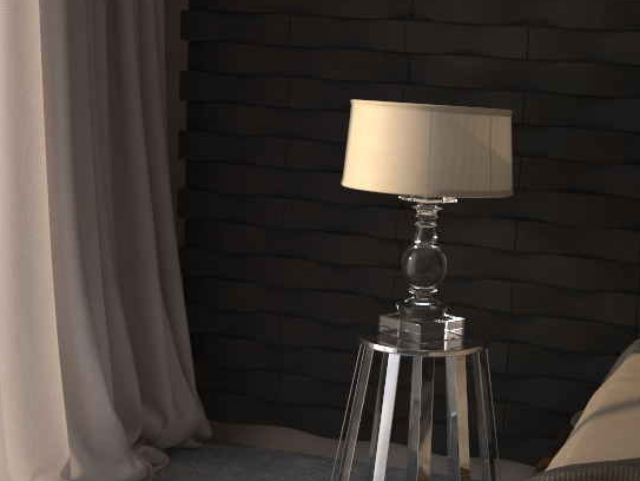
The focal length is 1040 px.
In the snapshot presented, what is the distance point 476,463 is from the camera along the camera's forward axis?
3436mm

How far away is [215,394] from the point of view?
373cm

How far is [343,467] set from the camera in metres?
3.05

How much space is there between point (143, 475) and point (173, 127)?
1.20m

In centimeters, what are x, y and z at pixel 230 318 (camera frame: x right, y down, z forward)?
(-30, 27, 371)

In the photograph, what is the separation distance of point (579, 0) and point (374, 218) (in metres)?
0.96

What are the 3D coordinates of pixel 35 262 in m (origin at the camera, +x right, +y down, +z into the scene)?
(-0.75, 0.06, 3.01)

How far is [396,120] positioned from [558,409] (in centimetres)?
116

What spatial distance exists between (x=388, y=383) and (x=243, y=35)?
1415 mm

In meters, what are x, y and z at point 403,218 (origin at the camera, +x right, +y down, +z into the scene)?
(0.27, -0.07, 3.36)

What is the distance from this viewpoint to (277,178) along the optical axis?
141 inches

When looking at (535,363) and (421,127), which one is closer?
(421,127)

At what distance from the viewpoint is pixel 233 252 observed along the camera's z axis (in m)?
3.68

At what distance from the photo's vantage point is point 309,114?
3497 mm

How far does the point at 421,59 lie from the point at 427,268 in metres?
0.84

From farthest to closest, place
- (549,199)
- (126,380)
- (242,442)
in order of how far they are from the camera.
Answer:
(242,442), (126,380), (549,199)

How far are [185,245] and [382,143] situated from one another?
1309 mm

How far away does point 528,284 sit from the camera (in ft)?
10.5

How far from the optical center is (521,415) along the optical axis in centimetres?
327

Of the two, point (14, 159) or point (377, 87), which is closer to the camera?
point (14, 159)

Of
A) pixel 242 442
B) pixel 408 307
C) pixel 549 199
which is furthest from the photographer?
pixel 242 442

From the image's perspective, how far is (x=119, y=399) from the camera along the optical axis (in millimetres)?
3405

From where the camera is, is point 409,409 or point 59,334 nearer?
point 59,334
